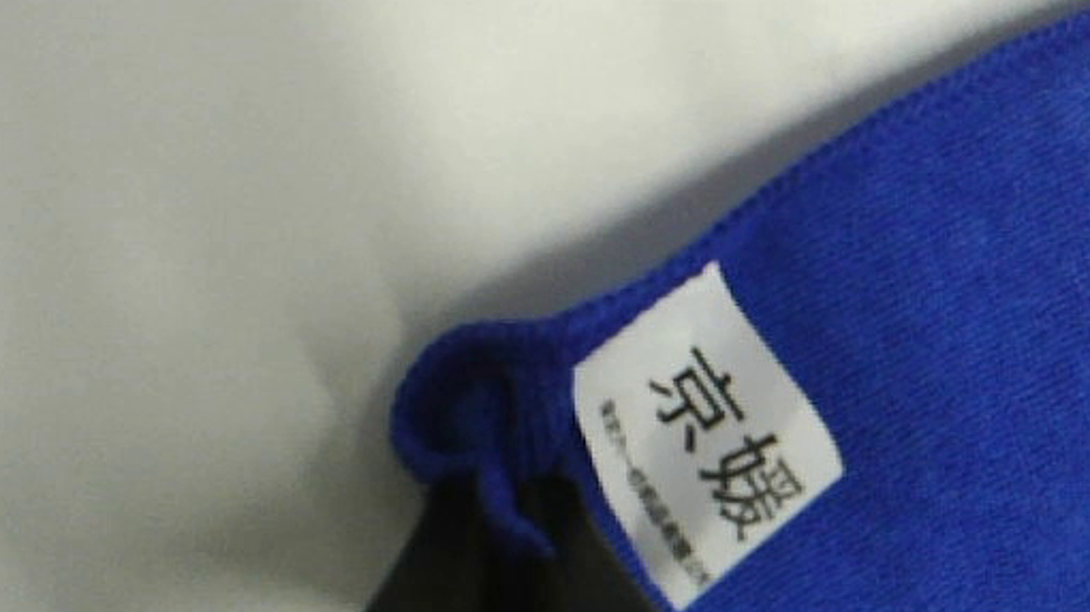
How wide do my fingers need to spread to hold the white tag seen at (706, 444) (centimeters)?
2.8
depth of the white tag seen at (706, 444)
Answer in centimeters.
12.9
